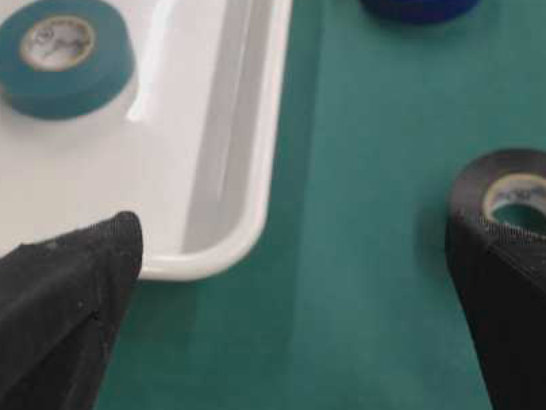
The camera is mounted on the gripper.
Checking point (x=254, y=378) against point (x=508, y=279), the farther from the camera turns out to be point (x=254, y=378).
The case at (x=246, y=148) lies at roughly 38.7 centimeters from the camera.
Of point (x=37, y=141) and point (x=480, y=338), the one with the larger depth is point (x=37, y=141).
Of point (x=531, y=274) and point (x=222, y=187), the more remote from the camera is point (x=222, y=187).
Looking through the camera, point (x=200, y=317) is about 37.1 centimeters away.
Measured point to point, point (x=254, y=378) and the case at (x=246, y=148) are 10.2 centimeters apart.
distance from point (x=200, y=317) to point (x=37, y=141) is roughly 13.1 centimeters
The distance of point (x=508, y=279) from point (x=480, y=338) is about 2.0 centimeters.
